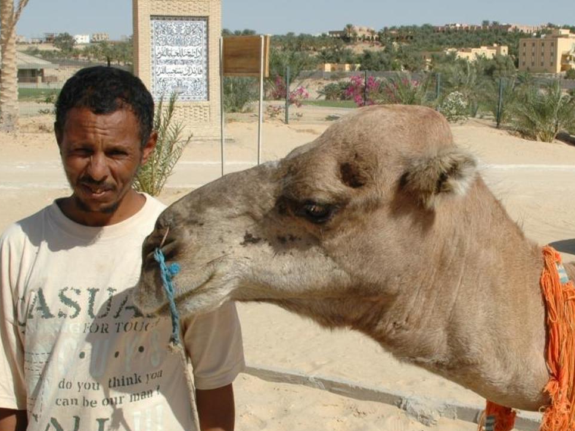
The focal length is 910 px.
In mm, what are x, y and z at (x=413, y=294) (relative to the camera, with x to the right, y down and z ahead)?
(367, 232, 2619)

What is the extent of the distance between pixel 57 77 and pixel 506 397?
64106 mm

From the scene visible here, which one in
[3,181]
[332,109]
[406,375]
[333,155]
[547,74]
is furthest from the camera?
[547,74]

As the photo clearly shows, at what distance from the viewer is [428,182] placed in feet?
7.94

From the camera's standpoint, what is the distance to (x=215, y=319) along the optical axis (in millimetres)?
2699

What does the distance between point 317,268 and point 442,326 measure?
1.39ft

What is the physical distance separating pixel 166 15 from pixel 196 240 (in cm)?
2025

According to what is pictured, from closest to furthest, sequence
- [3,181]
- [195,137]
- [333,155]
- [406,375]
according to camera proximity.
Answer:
1. [333,155]
2. [406,375]
3. [3,181]
4. [195,137]

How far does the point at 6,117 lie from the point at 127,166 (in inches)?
958

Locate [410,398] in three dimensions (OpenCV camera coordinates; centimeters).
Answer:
(85, 127, 618)

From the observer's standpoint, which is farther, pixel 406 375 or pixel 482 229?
pixel 406 375

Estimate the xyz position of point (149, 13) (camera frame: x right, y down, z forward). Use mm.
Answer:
(-3166, -4692, 21830)

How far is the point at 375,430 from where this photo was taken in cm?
593

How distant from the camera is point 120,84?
272cm

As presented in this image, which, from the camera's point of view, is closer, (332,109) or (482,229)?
(482,229)

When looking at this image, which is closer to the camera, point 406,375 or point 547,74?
point 406,375

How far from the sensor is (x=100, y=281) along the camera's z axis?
2664 millimetres

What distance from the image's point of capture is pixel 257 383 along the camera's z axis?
22.1 feet

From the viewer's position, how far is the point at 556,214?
15.6 meters

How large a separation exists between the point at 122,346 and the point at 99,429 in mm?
244

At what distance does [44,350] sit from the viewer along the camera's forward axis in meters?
2.67

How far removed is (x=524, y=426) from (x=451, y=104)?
80.8 ft

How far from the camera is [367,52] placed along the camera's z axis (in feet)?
217
